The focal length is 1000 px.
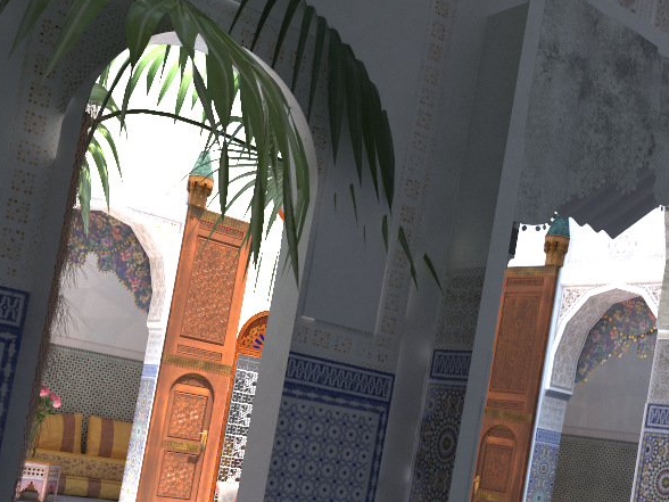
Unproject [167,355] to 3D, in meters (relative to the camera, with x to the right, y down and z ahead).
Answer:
(-1.25, 0.79, 7.54)

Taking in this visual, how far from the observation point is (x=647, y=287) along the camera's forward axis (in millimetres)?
6777

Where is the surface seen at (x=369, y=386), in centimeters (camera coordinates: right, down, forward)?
(10, 41, 300)

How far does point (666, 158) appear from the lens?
3.37 metres

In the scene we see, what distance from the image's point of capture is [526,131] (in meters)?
3.02

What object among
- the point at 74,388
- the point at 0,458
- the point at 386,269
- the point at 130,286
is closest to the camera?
the point at 0,458

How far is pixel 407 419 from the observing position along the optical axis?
121 inches

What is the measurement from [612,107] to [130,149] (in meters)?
4.96

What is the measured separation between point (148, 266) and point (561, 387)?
10.9 ft

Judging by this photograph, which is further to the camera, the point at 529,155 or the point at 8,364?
the point at 529,155

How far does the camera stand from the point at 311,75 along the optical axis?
9.69ft

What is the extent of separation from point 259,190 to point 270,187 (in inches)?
56.9

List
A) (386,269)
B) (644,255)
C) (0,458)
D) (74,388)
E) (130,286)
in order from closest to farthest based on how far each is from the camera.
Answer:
1. (0,458)
2. (386,269)
3. (644,255)
4. (130,286)
5. (74,388)

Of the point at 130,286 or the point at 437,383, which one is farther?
the point at 130,286

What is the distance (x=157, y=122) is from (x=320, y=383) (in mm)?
5141

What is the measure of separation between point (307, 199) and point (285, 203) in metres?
0.17

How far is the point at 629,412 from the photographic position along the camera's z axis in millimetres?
9433

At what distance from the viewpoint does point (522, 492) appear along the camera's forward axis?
7160 millimetres

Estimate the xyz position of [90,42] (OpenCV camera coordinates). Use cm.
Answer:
(-60, -50, 261)

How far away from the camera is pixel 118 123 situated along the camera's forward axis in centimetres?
755

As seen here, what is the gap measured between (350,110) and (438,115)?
1.36 feet

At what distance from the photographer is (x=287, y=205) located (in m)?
2.29

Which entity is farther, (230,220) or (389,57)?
(230,220)
